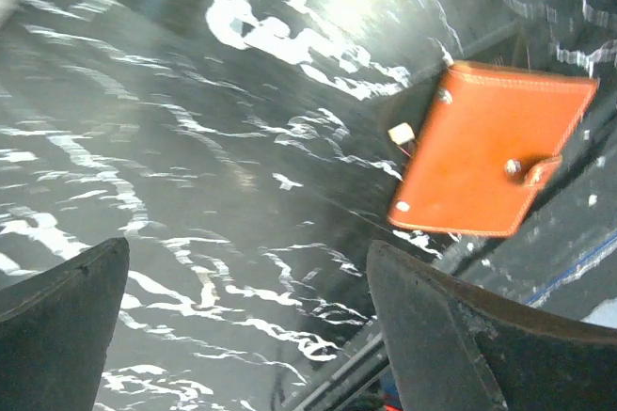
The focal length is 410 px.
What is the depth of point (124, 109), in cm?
23.4
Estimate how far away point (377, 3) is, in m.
0.20
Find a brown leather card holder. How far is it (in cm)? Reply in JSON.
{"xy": [506, 110], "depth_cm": 22.0}
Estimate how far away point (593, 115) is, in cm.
23.9
